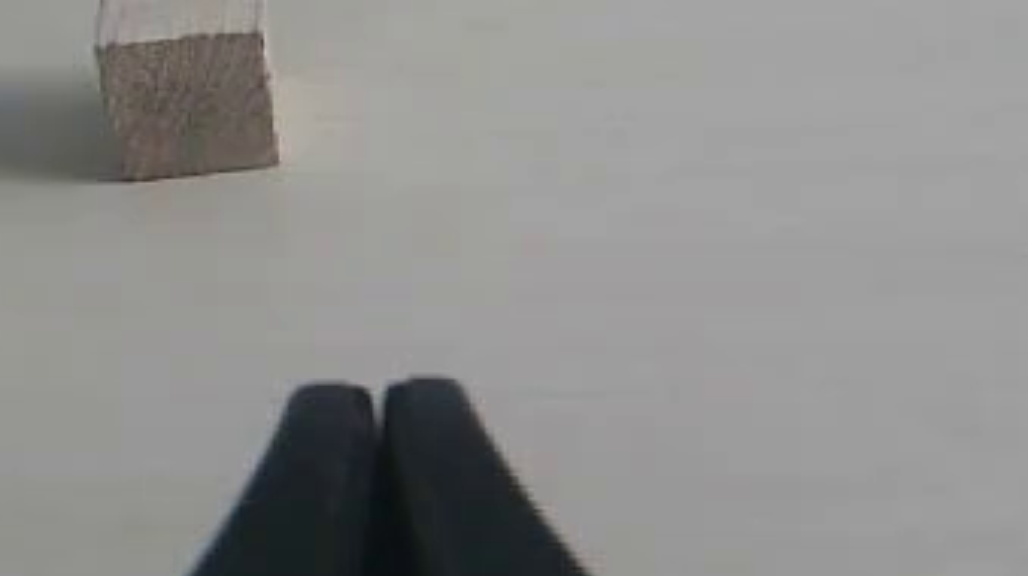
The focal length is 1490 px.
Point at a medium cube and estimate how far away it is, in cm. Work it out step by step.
Position in the image: (186, 65)
Edges: (97, 74), (269, 58)
Apparent size = √((269 − 97)² + (74 − 58)²) = 173 px
Physical size ≈ 5.0 cm
Distance from the camera = focal length × physical size ÷ apparent size = 1490 × 5.0 ÷ 173 = 43.1 cm
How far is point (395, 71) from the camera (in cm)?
49.5
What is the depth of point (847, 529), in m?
0.330
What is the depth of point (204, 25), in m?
0.432
